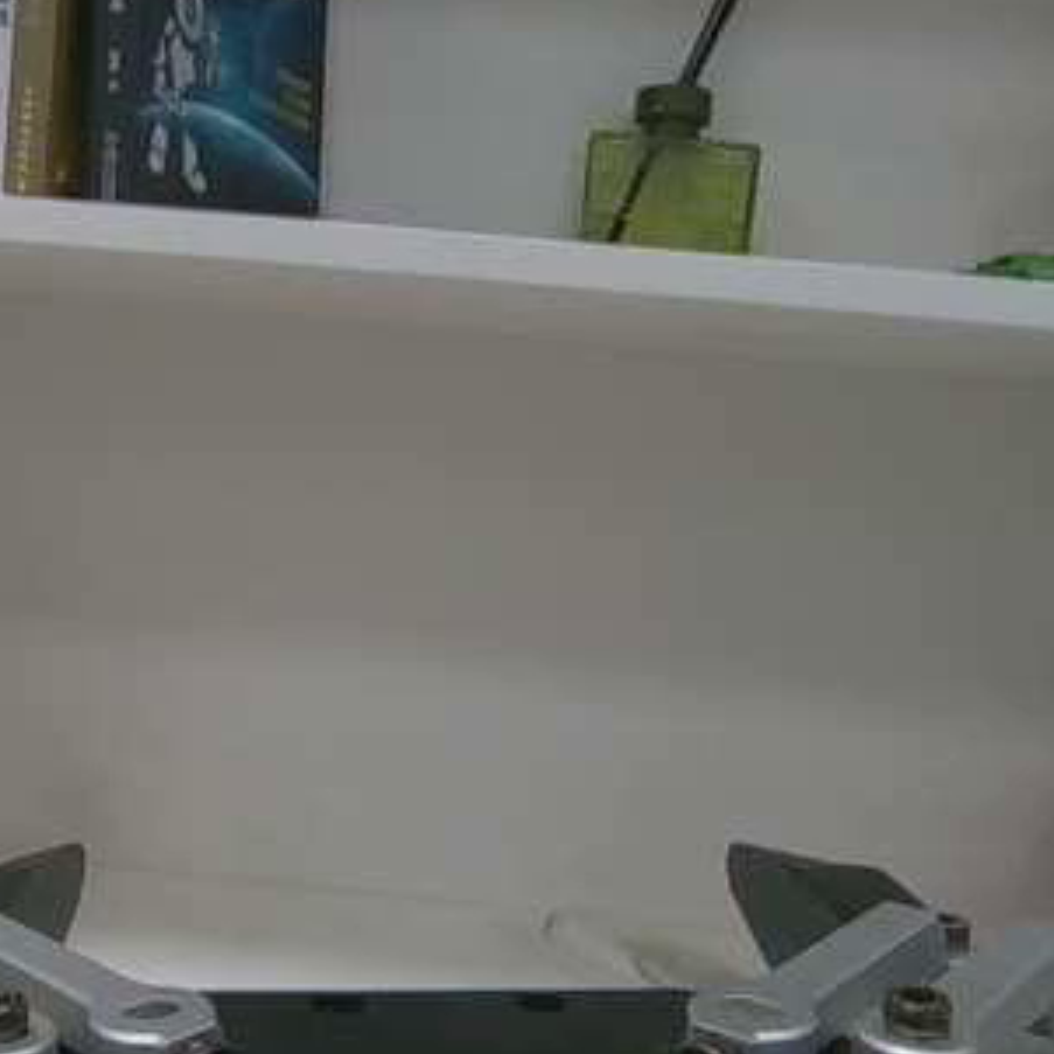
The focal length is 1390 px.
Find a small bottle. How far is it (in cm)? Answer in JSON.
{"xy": [702, 183], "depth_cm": 71.0}
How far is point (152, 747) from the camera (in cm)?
79.2
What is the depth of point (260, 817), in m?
0.791
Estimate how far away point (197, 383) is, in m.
0.772
